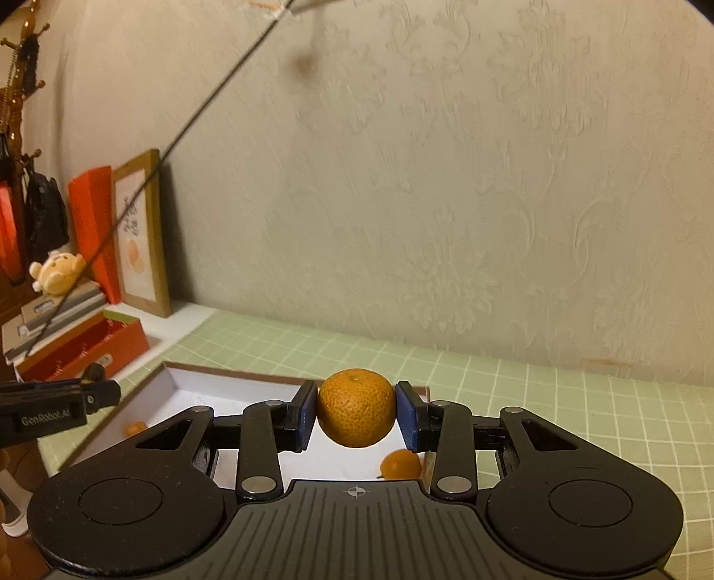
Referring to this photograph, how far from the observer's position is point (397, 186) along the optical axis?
0.39 metres

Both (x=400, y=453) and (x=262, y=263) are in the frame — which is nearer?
(x=400, y=453)

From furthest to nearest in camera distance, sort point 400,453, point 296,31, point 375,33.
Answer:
1. point 296,31
2. point 375,33
3. point 400,453

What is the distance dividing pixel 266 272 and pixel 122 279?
0.47 metres

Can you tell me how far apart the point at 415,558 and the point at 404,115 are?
0.41 meters

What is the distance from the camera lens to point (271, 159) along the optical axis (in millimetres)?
449

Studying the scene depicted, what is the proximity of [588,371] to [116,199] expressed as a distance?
99.6 cm

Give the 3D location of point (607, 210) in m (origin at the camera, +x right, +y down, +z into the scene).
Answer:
(0.277, -0.108, 0.284)

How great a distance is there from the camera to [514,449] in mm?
69

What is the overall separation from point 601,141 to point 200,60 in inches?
24.39

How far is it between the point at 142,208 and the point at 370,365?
0.56 meters

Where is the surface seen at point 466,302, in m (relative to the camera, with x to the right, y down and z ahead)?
(0.138, -0.007, 0.413)

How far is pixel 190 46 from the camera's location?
413 mm

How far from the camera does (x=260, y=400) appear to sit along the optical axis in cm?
35.4

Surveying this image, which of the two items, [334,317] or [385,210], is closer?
[385,210]

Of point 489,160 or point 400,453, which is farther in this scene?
point 489,160

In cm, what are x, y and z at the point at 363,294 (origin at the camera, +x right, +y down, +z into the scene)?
(0.8, -2.0, 47.7)

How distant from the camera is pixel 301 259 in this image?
0.50 meters

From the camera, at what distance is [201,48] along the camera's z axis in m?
0.41

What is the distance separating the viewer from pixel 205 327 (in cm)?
53.6

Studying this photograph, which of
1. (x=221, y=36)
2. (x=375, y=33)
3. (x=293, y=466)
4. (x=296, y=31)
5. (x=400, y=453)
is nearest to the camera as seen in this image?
(x=400, y=453)

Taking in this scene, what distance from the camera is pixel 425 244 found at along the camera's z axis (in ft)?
1.33

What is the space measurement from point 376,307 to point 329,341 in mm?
82
